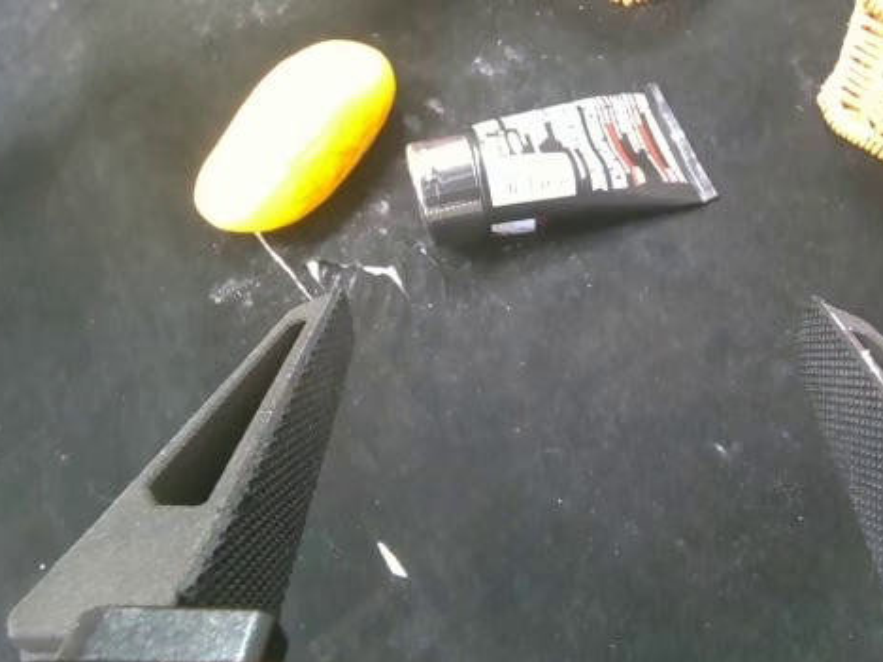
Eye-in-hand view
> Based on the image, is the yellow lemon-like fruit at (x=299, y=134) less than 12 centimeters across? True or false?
True
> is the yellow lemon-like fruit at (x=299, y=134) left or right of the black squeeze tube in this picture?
Left
